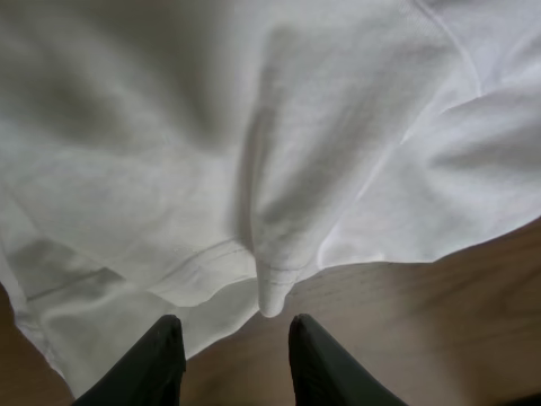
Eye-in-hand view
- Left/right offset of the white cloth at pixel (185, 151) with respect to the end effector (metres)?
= 0.020 to the left
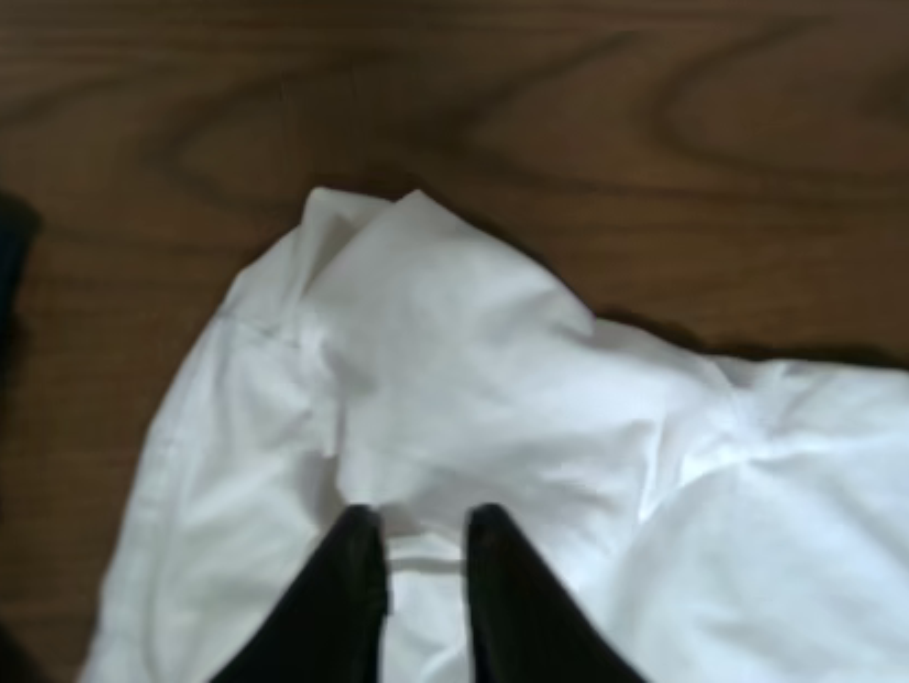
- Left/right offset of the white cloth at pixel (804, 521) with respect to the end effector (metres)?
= 0.148 to the right
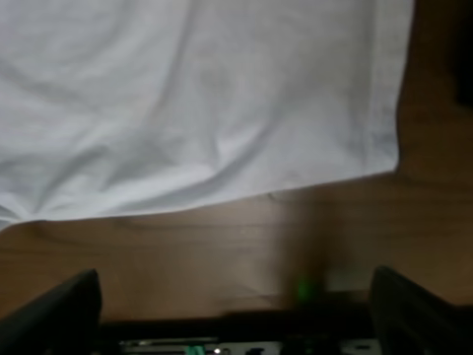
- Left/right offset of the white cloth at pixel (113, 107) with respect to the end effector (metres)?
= 0.091 to the left
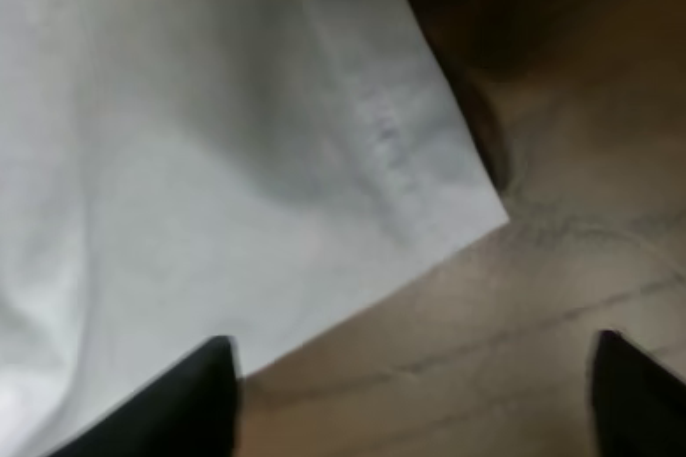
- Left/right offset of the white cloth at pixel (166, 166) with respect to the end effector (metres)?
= 0.058 to the left
